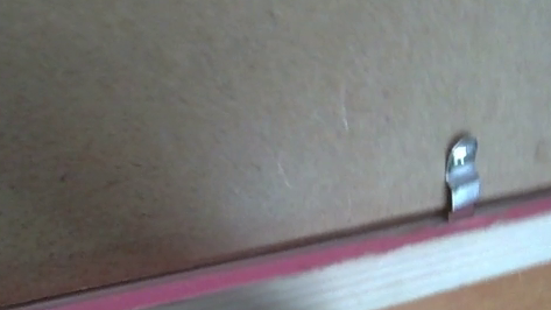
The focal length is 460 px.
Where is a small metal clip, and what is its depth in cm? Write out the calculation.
Pixel: (461, 176)
Edge pixels: (460, 139), (465, 216)
Size in pixels = √((465 - 460)² + (216 - 139)²) = 77 px
Actual size ≈ 1.8 cm
Distance from the camera = focal length × actual size / size in pixels = 460 × 1.8 / 77 = 10.8 cm
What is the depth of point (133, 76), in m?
0.08
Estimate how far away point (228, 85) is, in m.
0.08
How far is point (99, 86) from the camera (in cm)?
7.7
